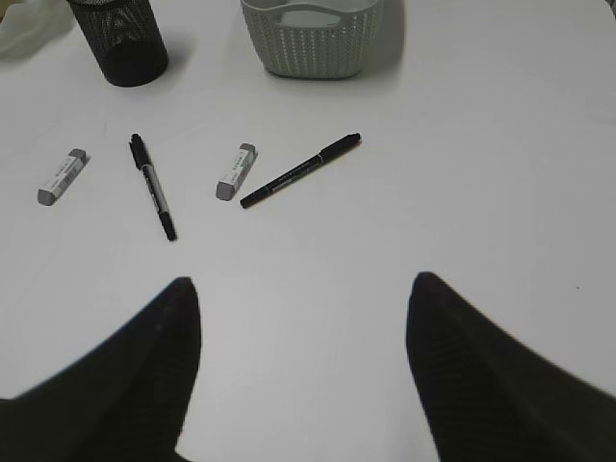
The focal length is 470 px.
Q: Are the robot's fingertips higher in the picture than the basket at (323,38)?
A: no
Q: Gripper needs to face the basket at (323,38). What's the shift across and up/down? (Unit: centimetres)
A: 2.6 centimeters to the right, then 3.6 centimeters up
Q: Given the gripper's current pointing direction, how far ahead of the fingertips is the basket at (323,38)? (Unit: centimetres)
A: 40.0 centimeters
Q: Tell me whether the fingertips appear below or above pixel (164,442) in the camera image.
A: above
